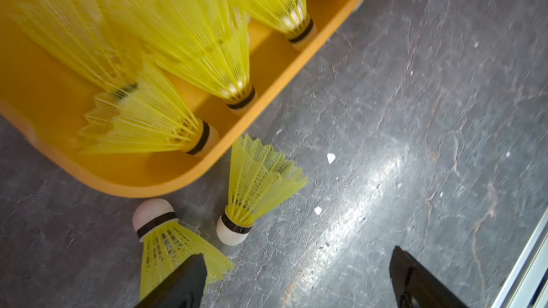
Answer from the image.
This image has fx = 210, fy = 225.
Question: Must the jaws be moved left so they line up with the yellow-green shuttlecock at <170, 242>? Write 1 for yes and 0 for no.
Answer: 1

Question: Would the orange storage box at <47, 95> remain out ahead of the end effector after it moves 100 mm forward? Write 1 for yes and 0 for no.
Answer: 0

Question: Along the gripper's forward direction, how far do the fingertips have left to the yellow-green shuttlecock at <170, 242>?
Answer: about 42 mm

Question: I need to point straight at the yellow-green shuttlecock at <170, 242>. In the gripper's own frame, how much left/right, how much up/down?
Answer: 90 mm to the left, then 38 mm down

